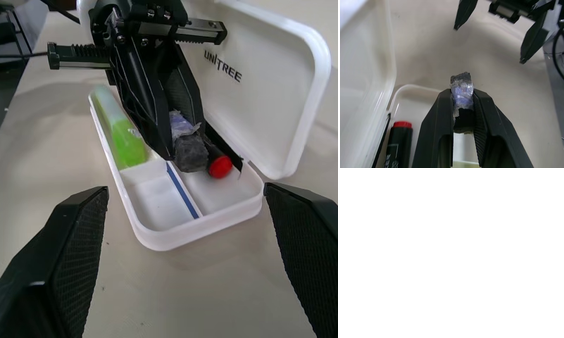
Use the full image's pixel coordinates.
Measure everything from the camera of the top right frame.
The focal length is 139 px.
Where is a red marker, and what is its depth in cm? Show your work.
Pixel: (398, 143)
Edge pixels: (387, 143), (410, 146)
Apparent size = √((410 - 387)² + (146 - 143)²) = 23 px
True size ≈ 1.9 cm
Distance = focal length · true size / apparent size = 139 · 1.9 / 23 = 11.5 cm
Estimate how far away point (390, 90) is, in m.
0.137
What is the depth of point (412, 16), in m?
0.197
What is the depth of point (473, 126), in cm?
7.9
